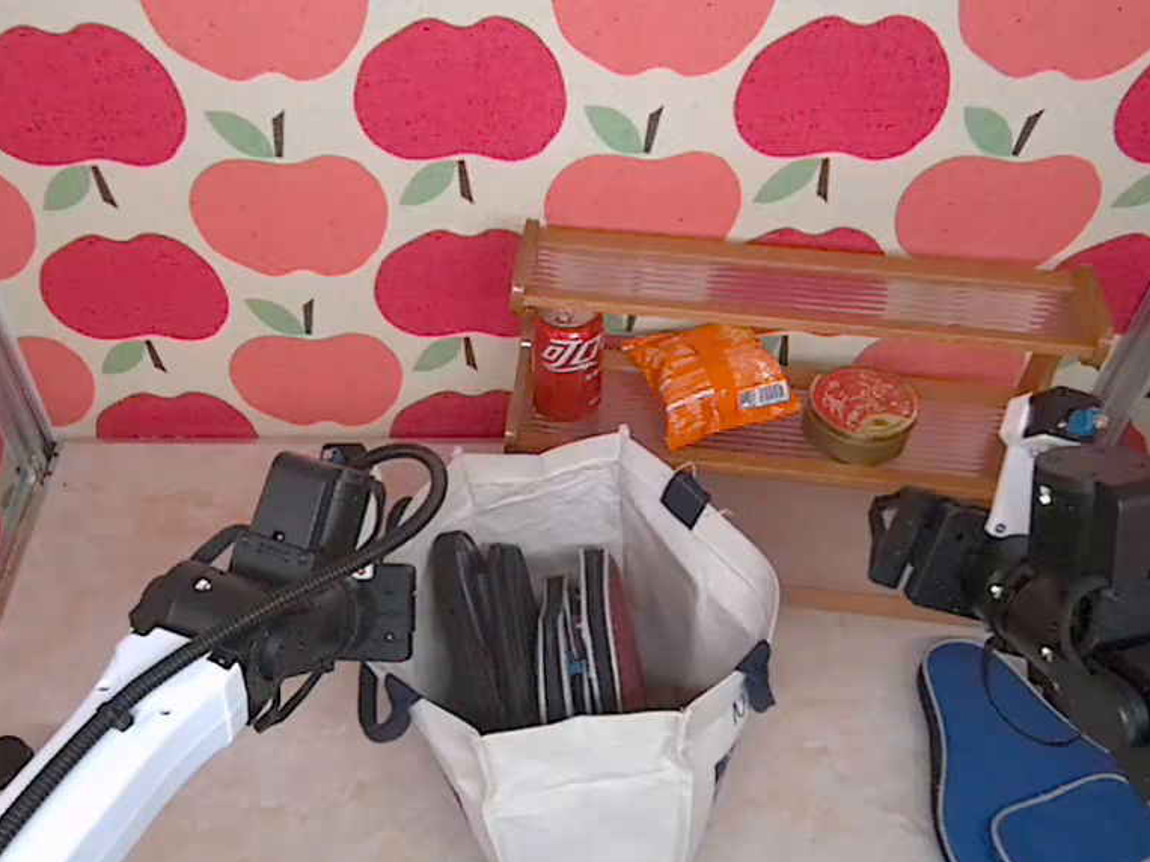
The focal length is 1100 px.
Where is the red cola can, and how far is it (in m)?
(568, 342), 0.964 m
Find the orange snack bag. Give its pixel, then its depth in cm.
(718, 380), 101.3 cm
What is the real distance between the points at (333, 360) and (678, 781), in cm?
63.1
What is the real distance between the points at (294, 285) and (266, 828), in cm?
53.7
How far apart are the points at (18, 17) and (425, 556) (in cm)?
56.1
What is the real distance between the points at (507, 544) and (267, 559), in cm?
36.7
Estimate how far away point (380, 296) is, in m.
1.13
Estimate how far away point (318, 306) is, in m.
1.14
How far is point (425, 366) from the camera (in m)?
1.20
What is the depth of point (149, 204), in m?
1.04
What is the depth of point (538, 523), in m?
0.95
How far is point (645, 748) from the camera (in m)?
0.74
